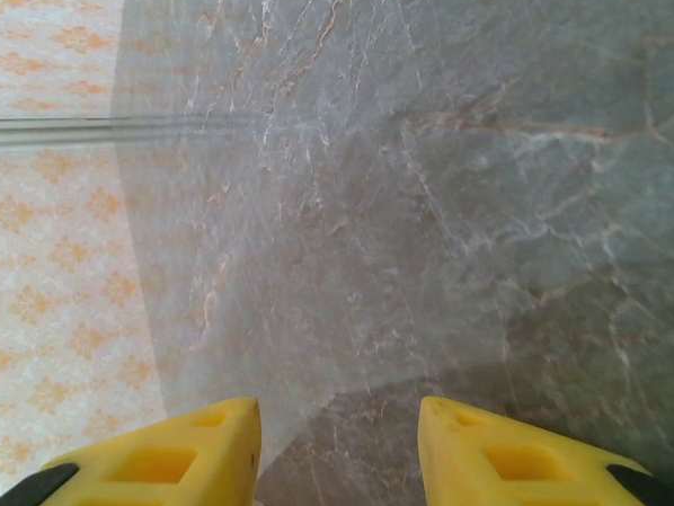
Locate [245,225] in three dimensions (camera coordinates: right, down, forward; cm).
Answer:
(-4.2, -1.3, 20.4)

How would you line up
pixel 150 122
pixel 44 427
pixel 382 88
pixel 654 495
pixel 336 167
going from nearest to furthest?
pixel 654 495, pixel 382 88, pixel 336 167, pixel 150 122, pixel 44 427

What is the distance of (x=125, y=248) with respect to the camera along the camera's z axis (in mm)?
731

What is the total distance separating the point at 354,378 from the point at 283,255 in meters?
0.057

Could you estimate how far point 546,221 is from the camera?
0.235 ft

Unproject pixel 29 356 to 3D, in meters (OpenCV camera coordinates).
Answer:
(-0.464, 0.157, 0.660)

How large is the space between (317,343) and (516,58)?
0.370 ft

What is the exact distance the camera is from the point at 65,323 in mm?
685

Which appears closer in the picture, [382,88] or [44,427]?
[382,88]

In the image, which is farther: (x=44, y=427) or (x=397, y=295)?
(x=44, y=427)

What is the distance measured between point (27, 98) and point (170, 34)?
44.7 centimetres

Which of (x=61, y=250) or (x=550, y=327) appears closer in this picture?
(x=550, y=327)

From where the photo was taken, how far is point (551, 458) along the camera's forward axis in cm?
6.8

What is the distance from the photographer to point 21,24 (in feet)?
1.335

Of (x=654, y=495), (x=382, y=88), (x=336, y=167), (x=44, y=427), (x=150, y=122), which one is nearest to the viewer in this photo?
(x=654, y=495)

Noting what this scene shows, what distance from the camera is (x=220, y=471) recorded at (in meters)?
0.065

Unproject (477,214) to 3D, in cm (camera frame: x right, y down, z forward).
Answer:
(2.7, -0.7, 8.4)

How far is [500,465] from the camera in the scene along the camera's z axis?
0.234ft

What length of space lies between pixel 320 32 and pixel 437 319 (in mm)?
83

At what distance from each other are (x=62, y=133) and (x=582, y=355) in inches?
31.04

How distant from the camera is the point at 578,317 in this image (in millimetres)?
69

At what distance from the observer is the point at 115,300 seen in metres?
0.718

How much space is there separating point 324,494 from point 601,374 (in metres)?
0.141
